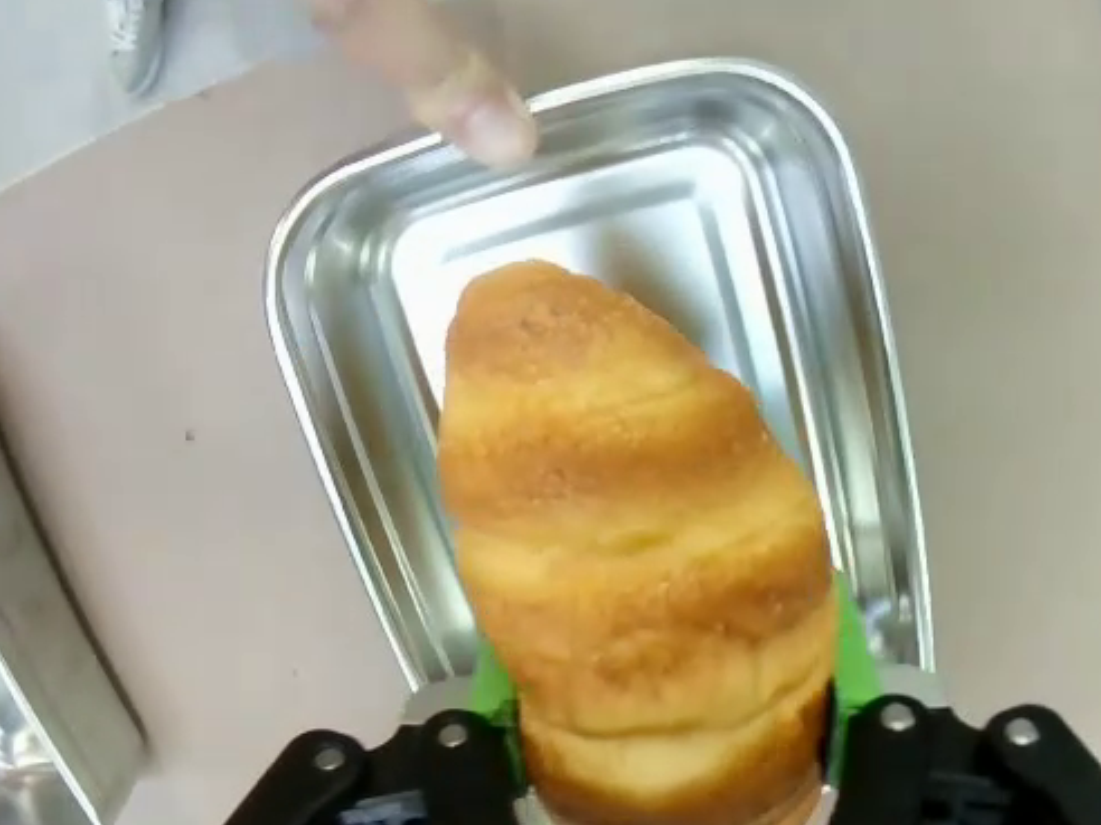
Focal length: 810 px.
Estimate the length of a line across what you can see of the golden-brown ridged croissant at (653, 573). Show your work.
Physical size: about 5.2 cm
Edge pixels: (473, 613), (827, 535)
Size in the image = sqrt((827 - 473)^2 + (613 - 535)^2) = 362 px
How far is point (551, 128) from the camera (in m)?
0.173
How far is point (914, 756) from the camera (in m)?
0.092
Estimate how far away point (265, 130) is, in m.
0.196
